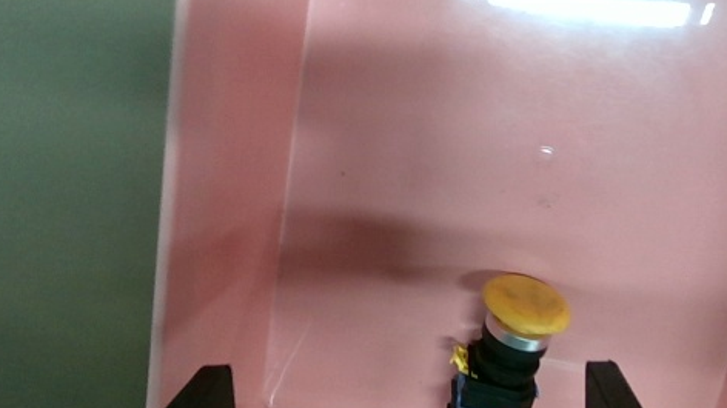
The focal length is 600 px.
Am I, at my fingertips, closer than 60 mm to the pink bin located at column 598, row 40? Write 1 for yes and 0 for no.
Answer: 0
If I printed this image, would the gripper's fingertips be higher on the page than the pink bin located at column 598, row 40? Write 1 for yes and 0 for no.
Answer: 0
